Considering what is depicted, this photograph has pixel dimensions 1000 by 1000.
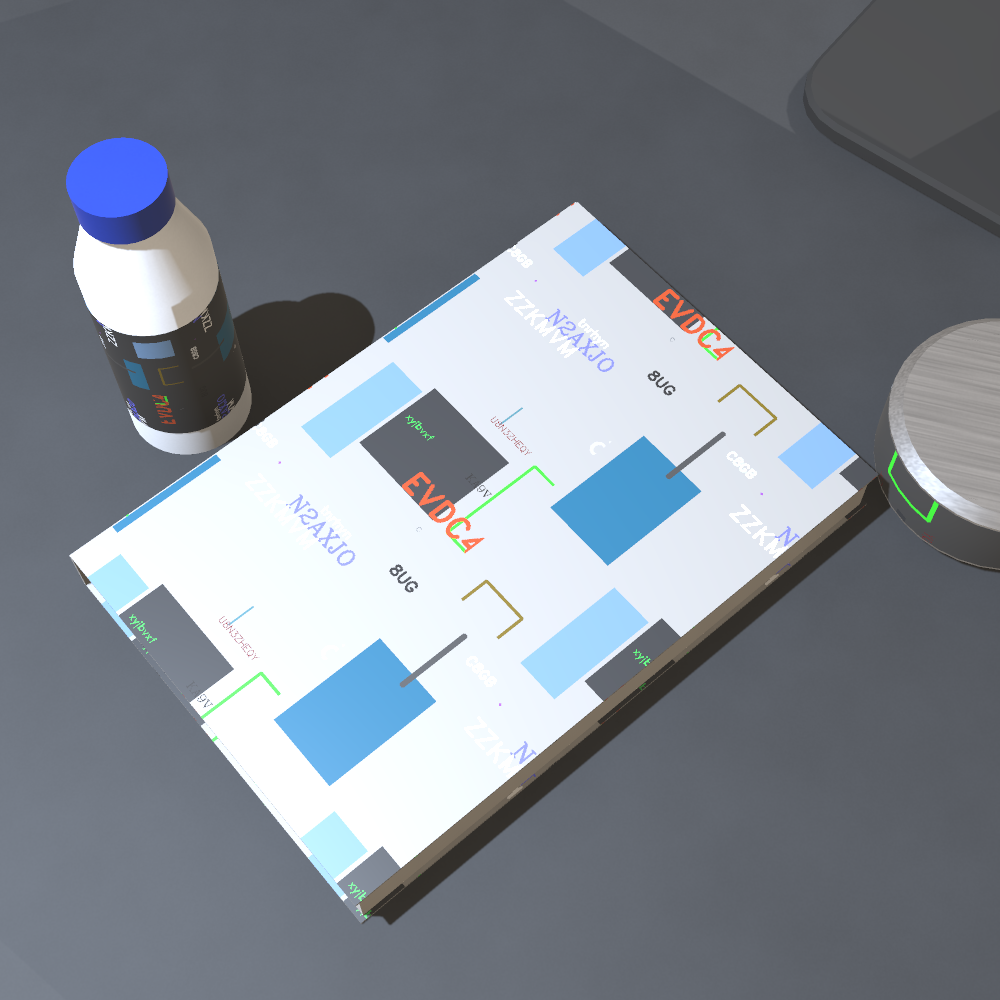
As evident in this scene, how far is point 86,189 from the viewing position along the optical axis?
48.9 centimetres

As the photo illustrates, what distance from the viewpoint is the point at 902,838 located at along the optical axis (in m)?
0.525

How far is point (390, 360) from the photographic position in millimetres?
585

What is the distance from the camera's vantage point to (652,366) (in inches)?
22.96

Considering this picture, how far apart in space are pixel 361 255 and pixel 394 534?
5.27 inches

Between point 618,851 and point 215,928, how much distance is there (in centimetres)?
12.8

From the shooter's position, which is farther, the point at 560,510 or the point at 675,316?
the point at 675,316

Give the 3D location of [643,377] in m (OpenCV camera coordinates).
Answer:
(0.050, -0.043, 0.581)

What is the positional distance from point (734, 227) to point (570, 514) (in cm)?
15.3

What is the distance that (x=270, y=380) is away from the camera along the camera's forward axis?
0.608m

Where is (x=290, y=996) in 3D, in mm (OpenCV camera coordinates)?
(-64, 151, 503)

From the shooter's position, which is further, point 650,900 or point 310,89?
point 310,89

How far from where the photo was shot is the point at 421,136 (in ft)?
2.170

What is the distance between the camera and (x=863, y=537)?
22.65 inches

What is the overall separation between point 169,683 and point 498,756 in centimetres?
11.6

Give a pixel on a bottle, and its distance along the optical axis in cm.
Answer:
(156,299), 51.3 cm

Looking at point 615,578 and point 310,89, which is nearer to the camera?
point 615,578

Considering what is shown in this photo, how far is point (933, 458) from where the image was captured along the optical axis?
550 millimetres
